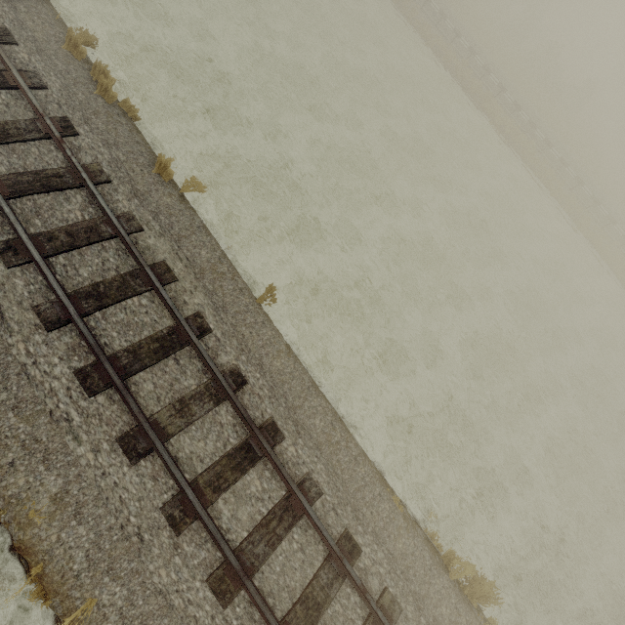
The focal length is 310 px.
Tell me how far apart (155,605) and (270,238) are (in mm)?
9069

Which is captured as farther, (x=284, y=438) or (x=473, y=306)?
(x=473, y=306)

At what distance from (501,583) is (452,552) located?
8.34 ft

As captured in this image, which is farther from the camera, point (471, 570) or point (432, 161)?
point (432, 161)

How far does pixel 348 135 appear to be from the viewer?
49.8 ft

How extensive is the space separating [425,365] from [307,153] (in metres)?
9.80

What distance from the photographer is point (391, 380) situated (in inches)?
408

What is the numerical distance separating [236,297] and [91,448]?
4.09m

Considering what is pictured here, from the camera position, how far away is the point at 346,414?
29.6ft

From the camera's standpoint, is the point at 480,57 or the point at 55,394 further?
the point at 480,57

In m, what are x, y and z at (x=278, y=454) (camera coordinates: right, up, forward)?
(-0.71, -2.99, 6.58)

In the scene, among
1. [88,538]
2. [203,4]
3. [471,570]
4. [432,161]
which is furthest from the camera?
[432,161]

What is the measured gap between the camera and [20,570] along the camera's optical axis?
5055 mm

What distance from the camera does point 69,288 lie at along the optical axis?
602 cm

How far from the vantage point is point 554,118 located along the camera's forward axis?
3281cm

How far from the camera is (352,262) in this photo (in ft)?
38.7

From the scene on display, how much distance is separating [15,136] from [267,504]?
9.26 metres

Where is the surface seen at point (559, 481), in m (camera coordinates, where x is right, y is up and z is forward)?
(9.29, -6.38, 11.77)

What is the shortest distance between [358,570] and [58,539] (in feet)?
17.8

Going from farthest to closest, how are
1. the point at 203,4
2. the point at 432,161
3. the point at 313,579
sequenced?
the point at 432,161 → the point at 203,4 → the point at 313,579

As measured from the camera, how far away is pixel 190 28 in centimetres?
1290

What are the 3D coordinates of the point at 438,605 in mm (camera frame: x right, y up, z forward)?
(2842, -6595, 7023)
